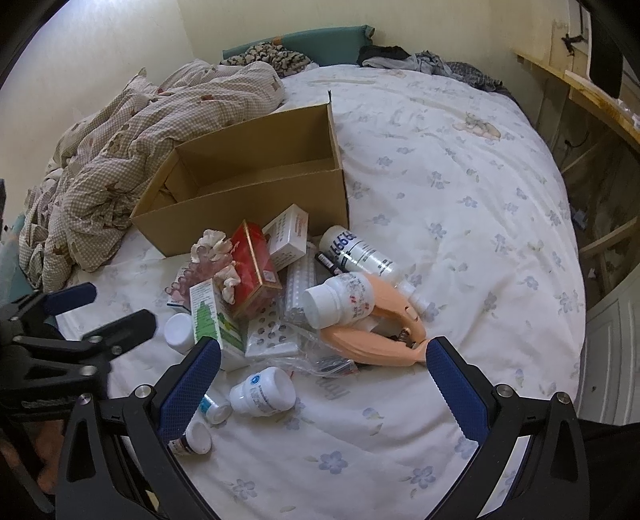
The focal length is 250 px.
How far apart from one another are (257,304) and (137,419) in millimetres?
176

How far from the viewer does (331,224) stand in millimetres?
286

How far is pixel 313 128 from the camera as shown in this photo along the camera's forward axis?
0.352 meters

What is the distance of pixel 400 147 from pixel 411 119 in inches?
6.03

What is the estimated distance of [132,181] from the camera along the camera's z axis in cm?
35.5

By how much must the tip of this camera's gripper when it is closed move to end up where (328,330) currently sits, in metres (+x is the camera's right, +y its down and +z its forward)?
(0.004, 0.014, 0.059)

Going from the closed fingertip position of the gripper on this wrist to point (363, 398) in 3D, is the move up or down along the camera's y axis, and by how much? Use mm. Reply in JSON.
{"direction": "down", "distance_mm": 76}

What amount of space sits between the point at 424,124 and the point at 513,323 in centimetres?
43.8

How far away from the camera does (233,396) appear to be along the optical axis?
0.175 m

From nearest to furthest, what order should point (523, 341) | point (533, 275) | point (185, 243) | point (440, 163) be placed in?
point (523, 341), point (533, 275), point (185, 243), point (440, 163)

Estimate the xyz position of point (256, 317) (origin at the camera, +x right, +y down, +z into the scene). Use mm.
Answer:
(-63, 50, 228)

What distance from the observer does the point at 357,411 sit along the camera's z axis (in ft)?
0.582

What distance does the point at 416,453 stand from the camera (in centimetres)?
15.0

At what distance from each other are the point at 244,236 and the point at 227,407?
16.7cm

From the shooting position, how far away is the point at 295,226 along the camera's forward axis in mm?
243

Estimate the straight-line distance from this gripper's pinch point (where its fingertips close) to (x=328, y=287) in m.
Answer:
0.060

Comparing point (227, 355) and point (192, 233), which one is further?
point (192, 233)

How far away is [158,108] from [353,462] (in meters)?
0.634

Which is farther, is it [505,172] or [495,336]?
[505,172]

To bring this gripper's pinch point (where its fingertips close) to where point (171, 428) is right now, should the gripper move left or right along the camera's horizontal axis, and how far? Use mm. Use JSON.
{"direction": "left", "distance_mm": 50}

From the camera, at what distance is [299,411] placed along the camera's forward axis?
187 mm

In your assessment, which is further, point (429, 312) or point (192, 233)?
point (192, 233)

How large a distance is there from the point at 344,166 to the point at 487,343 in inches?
12.62

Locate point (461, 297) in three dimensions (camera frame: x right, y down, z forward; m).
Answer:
(0.146, 0.033, 0.226)

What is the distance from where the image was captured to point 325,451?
0.520 ft

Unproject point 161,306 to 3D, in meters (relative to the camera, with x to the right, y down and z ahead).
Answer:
(-0.216, 0.055, 0.278)

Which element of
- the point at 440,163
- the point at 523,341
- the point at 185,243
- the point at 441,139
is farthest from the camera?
the point at 441,139
